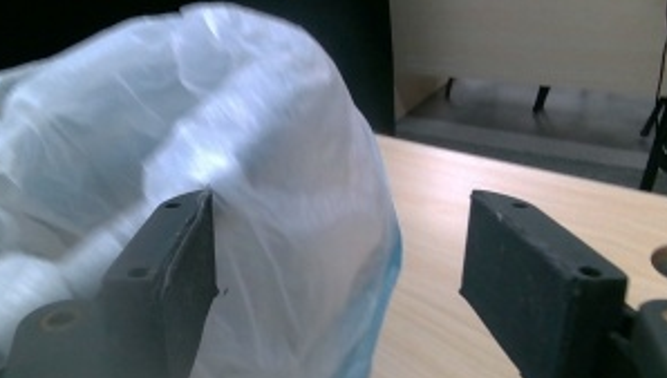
From where the picture was taken, pixel (569, 289) is about 0.2 ft away.
The distance from pixel (433, 184) to pixel (659, 41) is 3.8 ft.
The distance from the camera to pixel (518, 30) is 5.3 ft.
Between pixel (419, 61) and pixel (569, 289), the distance is 6.4 ft.
From where the picture was taken, pixel (641, 81) is about 4.7 ft away.
In camera coordinates, pixel (419, 61) has a depth of 6.3 ft.
